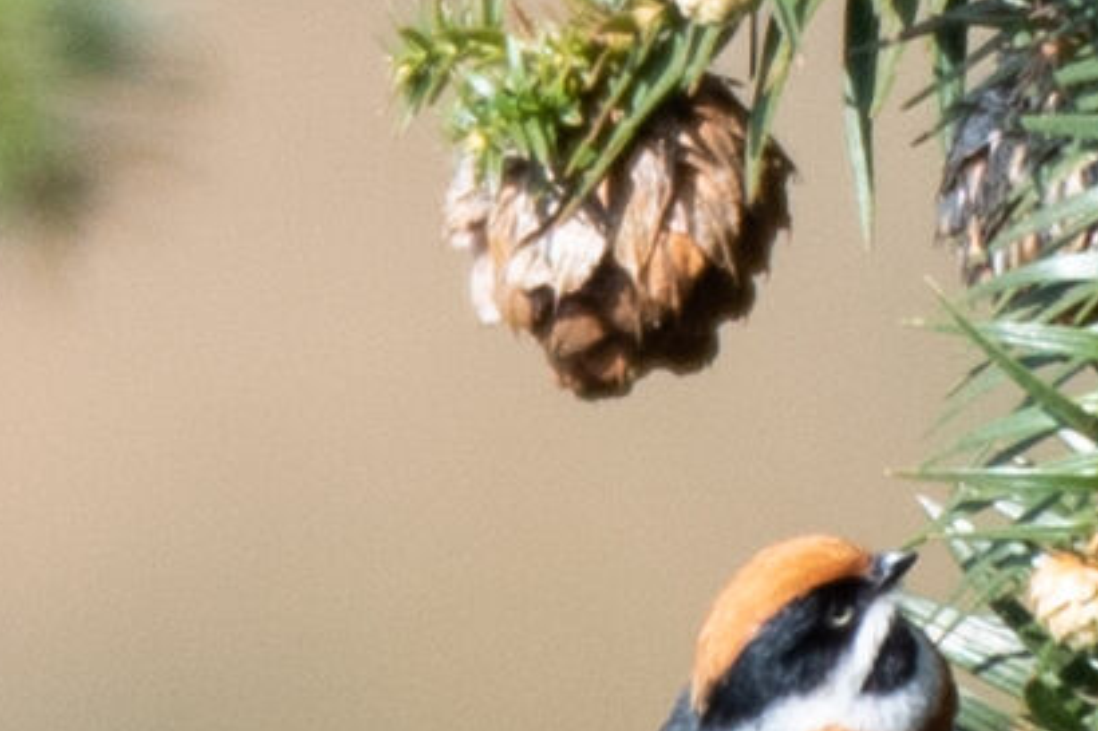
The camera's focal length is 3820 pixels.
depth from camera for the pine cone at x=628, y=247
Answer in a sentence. Judging by eye, the pine cone at x=628, y=247 is 45.6 cm from the camera.
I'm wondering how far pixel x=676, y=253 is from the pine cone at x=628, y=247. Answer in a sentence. The pine cone at x=628, y=247 and pixel x=676, y=253 sit about 0.6 cm from each other.
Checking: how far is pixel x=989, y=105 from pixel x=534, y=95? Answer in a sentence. The actual distance between pixel x=989, y=105 and pixel x=534, y=95 is close to 5.4 cm.
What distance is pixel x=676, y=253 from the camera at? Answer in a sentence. Measured from the camera, pixel x=676, y=253 is 45.9 cm away.
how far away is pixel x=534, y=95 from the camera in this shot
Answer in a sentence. The camera is separated from pixel x=534, y=95 by 45.0 cm.
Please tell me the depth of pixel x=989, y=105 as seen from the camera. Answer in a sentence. The image puts pixel x=989, y=105 at a depth of 45.1 cm.
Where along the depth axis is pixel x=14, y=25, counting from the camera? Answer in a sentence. Looking through the camera, pixel x=14, y=25 is about 43.8 cm away.
